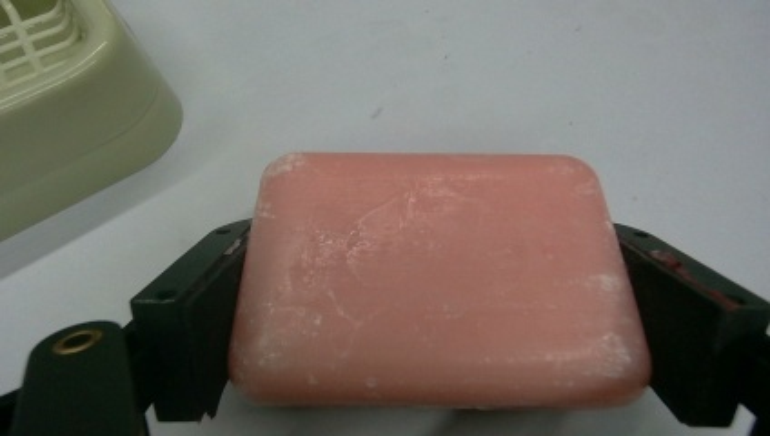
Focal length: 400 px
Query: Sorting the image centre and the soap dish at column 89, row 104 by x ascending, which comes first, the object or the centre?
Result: the object
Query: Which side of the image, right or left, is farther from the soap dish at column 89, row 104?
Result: right
